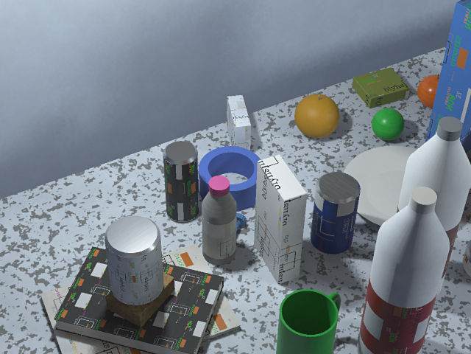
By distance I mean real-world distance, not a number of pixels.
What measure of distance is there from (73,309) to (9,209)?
265 millimetres

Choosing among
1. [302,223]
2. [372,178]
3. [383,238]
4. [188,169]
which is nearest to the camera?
[383,238]

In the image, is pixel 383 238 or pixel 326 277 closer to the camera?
pixel 383 238

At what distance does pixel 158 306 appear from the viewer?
4.061ft

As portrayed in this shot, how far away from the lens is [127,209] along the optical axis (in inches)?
56.03

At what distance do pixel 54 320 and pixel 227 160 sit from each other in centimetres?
40.1

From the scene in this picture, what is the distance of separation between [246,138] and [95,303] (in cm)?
40.8

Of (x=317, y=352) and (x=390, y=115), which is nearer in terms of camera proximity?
(x=317, y=352)

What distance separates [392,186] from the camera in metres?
1.465

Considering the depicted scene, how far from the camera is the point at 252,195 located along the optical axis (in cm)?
141.5

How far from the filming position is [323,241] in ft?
4.400

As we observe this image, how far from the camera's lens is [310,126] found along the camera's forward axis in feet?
4.957

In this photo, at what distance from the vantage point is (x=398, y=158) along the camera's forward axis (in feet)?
4.923

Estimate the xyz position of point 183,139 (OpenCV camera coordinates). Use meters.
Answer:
(-0.092, -0.066, 1.547)

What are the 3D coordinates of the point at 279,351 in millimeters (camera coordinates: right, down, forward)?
(59, 235, 1180)

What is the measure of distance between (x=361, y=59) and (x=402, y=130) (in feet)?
1.931

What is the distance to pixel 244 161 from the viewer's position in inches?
57.46
